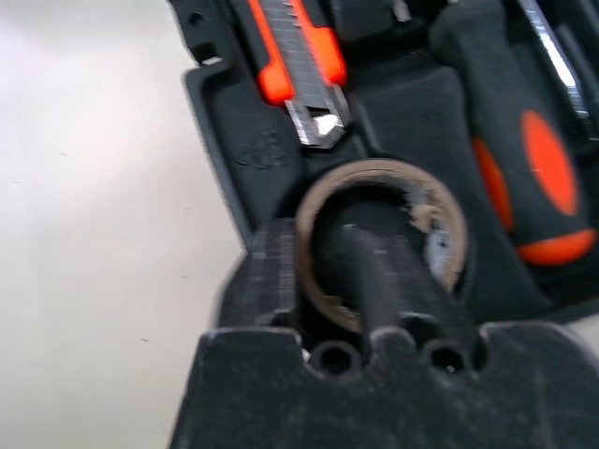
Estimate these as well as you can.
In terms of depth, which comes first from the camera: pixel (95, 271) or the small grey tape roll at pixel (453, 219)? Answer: the small grey tape roll at pixel (453, 219)
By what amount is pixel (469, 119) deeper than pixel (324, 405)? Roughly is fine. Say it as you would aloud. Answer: eight centimetres
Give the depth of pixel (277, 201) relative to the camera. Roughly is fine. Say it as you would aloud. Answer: twelve centimetres
